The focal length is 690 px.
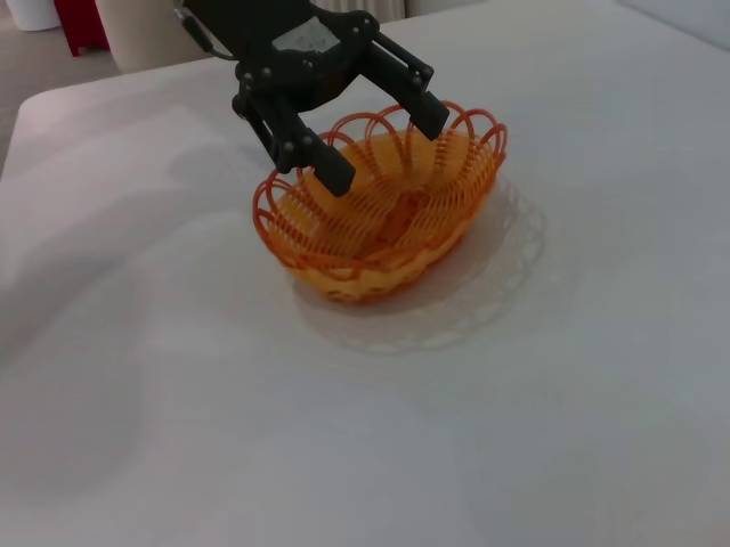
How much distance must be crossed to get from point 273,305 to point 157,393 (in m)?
0.075

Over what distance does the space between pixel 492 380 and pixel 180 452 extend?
0.138 meters

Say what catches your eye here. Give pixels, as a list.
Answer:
- basket [343, 279]

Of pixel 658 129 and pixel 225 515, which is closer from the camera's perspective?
pixel 225 515

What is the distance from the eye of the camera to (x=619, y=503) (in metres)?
0.254

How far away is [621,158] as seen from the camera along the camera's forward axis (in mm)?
447

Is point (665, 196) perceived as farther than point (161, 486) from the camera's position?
Yes

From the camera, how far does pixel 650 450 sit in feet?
0.888

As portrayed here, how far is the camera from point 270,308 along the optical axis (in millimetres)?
366

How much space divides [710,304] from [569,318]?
6.6 cm

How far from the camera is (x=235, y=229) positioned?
43.1 cm

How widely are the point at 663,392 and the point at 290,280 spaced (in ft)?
0.644

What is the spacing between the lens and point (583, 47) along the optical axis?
1.980 feet

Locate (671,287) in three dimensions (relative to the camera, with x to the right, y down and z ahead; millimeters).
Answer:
(148, 6, 344)

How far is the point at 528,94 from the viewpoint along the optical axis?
54.3 centimetres

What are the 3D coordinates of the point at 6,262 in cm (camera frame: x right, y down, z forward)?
(-22.5, -0.8, 42.8)

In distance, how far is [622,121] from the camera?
490 millimetres

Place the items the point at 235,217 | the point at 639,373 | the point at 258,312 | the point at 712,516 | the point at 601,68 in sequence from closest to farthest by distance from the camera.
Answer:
the point at 712,516 < the point at 639,373 < the point at 258,312 < the point at 235,217 < the point at 601,68
